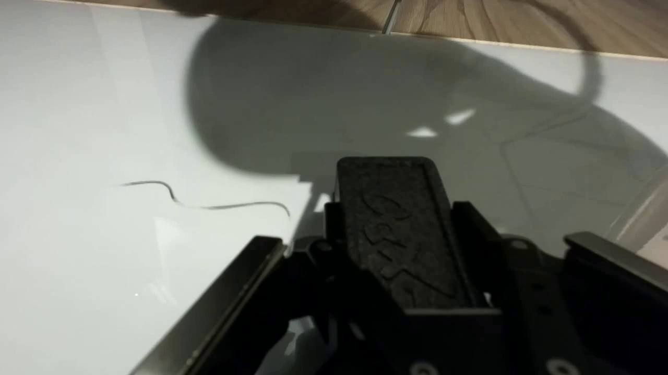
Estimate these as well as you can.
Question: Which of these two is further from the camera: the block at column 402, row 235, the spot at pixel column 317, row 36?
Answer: The spot at pixel column 317, row 36

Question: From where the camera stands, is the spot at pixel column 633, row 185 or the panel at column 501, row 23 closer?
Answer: The spot at pixel column 633, row 185

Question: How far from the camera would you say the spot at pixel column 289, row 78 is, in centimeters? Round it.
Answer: Approx. 39cm

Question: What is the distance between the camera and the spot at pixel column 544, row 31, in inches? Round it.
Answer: Approx. 19in

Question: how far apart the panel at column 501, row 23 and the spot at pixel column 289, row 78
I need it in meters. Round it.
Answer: Approx. 0.30m

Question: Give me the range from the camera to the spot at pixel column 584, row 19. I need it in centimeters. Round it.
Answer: Approx. 52cm

